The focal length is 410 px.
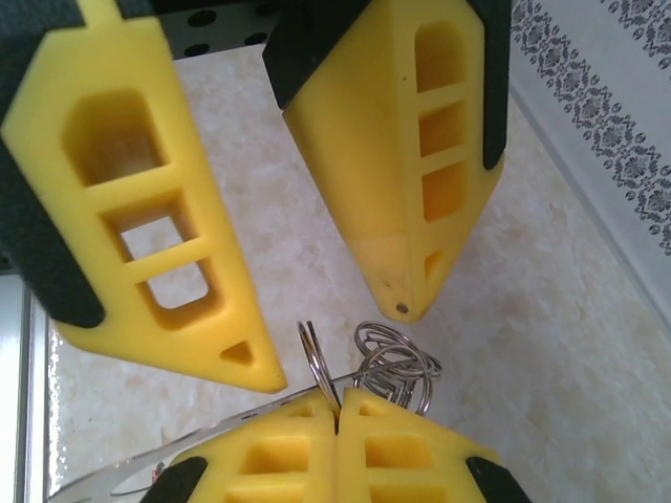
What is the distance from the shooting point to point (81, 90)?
1.87 inches

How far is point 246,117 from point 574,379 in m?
0.520

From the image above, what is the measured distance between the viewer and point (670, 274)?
56.6 centimetres

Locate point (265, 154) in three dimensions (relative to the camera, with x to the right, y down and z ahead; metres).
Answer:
(-0.089, -0.129, 0.526)

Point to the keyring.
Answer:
(317, 362)

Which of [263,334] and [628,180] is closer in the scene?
[263,334]

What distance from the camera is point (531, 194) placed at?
617 millimetres

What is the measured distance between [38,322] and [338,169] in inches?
15.37

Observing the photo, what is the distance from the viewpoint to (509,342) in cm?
47.9

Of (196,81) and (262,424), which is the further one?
(196,81)

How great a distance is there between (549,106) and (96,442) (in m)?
0.797

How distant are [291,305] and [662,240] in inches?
20.81

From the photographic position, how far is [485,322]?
485 mm

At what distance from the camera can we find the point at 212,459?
0.063 meters

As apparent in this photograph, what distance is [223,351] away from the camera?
0.070 m

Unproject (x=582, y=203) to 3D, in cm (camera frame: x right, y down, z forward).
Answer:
(38.4, -8.1, 63.7)

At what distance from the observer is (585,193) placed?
65.0cm
